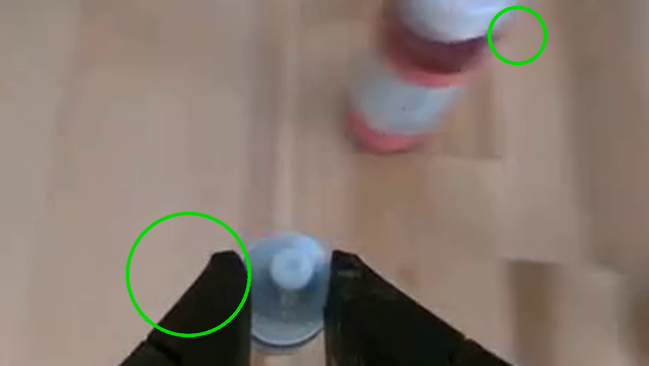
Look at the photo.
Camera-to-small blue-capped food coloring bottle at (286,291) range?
Close to 10.2 centimetres.
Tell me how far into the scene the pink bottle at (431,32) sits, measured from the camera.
The camera is 19.7 centimetres from the pink bottle at (431,32).
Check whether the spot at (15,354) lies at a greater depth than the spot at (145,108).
Nope
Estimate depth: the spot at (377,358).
Close to 7.6 centimetres.
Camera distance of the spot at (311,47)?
Roughly 28.3 centimetres.
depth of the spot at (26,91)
The depth is 25.5 centimetres.
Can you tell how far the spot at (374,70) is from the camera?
Estimated at 22.8 centimetres.
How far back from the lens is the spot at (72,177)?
I'd say 24.7 centimetres.
